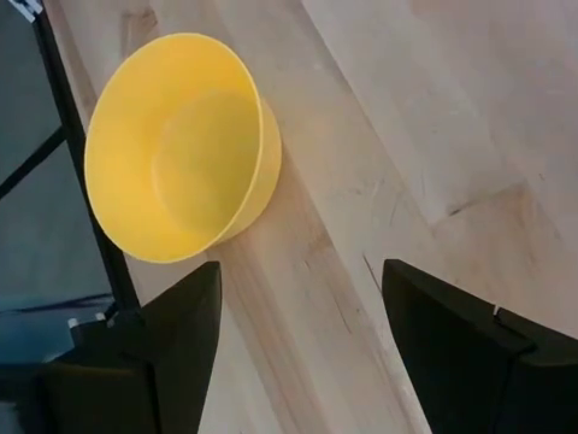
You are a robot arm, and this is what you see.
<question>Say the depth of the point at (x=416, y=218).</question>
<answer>190 millimeters.</answer>
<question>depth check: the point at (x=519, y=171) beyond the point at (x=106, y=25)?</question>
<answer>Nope.</answer>
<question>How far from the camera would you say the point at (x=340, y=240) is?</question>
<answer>205 millimeters.</answer>
